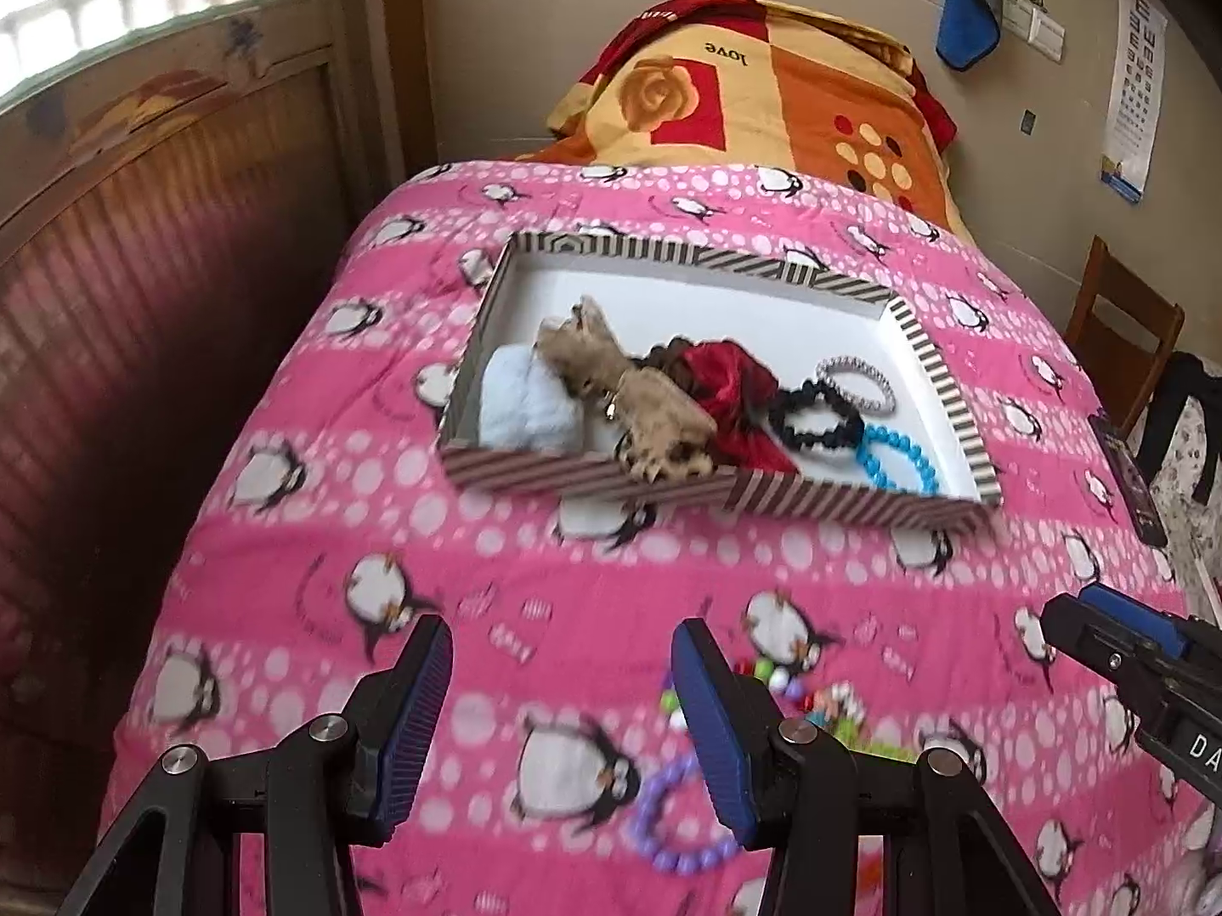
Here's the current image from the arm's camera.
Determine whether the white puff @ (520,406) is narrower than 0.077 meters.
Yes
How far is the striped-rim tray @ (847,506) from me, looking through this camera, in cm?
24.6
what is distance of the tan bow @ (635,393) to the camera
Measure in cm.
24.7
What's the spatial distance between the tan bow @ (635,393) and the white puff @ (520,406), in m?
0.055
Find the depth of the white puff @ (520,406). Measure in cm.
24.5
